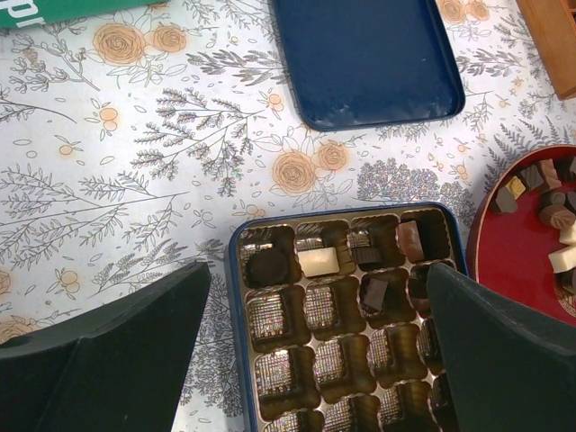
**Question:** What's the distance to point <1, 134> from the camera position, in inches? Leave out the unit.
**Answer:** 12.0

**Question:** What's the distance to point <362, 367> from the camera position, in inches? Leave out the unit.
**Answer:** 11.5

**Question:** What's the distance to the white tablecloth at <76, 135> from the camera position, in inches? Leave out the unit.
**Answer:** 12.4

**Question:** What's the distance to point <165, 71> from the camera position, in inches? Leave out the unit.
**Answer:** 13.5

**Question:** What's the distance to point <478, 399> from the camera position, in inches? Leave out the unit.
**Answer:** 3.8

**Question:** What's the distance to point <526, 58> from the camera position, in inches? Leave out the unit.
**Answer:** 17.6

